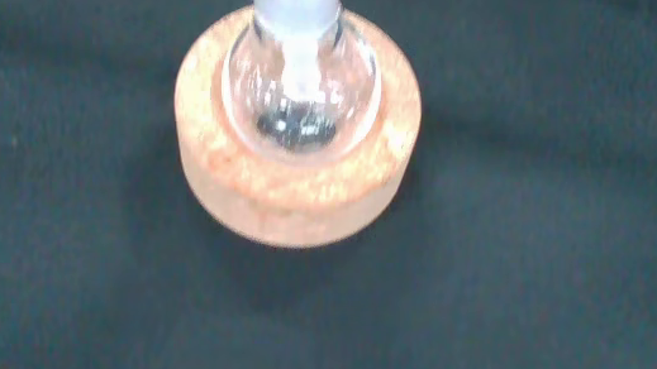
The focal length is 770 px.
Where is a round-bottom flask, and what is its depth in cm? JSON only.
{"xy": [300, 85], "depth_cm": 22.6}
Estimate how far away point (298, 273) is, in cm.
24.5
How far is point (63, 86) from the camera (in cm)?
26.9
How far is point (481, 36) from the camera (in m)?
0.305
